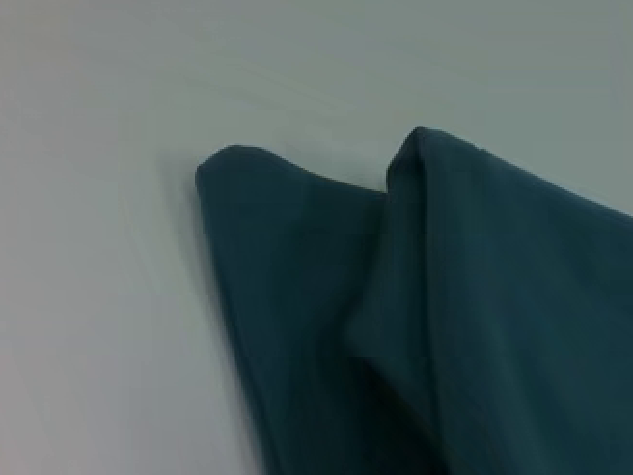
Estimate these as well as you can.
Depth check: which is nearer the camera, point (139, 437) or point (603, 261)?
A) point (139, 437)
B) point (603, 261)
A) point (139, 437)
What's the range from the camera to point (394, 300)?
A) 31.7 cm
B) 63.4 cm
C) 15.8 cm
A) 31.7 cm
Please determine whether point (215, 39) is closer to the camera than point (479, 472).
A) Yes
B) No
B) No
